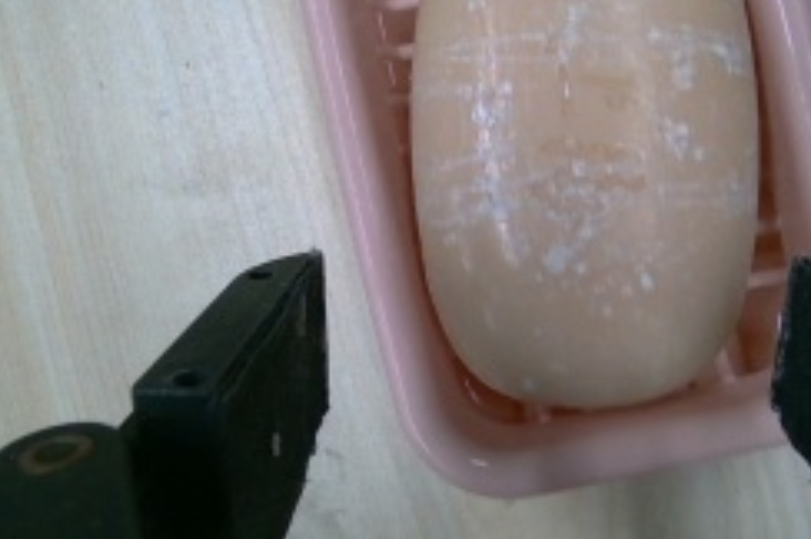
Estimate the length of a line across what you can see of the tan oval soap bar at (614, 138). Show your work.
Real size ~ 5.5 cm
Endpoints: (413, 138), (756, 138)
Apparent size = 756 - 413 = 343 px
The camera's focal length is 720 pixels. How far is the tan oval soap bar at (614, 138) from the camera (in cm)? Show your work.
Distance = focal length * real size / apparent size = 720 * 5.5 / 343 = 11.5 cm
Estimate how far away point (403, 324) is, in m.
0.126
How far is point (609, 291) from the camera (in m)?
0.112
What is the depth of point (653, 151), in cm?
11.1
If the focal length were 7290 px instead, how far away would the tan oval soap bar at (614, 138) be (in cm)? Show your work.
Distance = focal length * real size / apparent size = 7290 * 5.5 / 343 = 116.9 cm
